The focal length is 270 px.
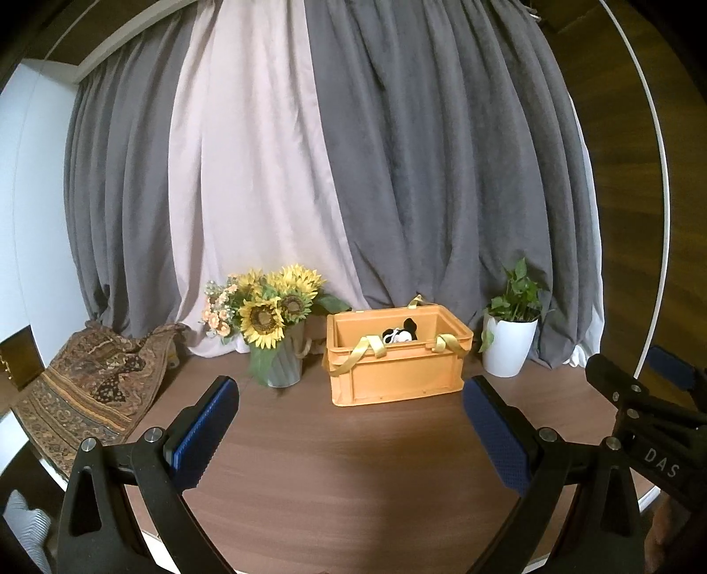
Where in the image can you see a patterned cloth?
(92, 388)

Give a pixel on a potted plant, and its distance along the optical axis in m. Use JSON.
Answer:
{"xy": [508, 344], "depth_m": 0.526}

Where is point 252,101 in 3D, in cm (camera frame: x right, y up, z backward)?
(-24.1, 49.1, -50.9)

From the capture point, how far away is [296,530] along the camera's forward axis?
262mm

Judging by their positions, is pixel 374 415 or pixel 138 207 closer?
pixel 374 415

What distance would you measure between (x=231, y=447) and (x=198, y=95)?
0.846m

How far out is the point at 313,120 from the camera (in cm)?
57.8

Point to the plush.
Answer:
(401, 335)

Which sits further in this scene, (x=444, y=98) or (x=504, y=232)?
(x=504, y=232)

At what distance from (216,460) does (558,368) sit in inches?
32.17

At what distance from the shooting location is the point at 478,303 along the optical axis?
672mm

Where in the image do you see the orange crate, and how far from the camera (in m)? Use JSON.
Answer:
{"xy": [393, 375], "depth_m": 0.512}

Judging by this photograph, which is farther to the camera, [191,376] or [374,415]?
[191,376]

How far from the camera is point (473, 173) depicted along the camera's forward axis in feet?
1.709

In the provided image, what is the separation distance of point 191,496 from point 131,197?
75.3 centimetres

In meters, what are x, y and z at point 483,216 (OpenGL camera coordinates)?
(0.347, 0.219, -0.626)

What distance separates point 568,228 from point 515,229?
0.137 metres

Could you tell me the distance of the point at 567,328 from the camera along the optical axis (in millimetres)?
514

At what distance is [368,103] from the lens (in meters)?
0.484

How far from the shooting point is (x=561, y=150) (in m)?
0.400

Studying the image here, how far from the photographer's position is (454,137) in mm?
498
